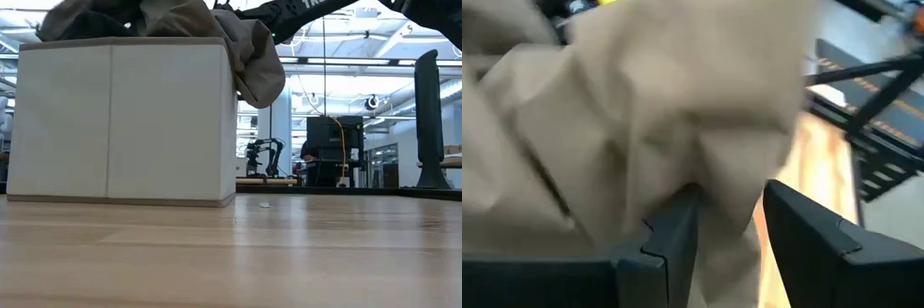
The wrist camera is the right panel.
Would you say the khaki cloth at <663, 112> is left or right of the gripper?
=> left
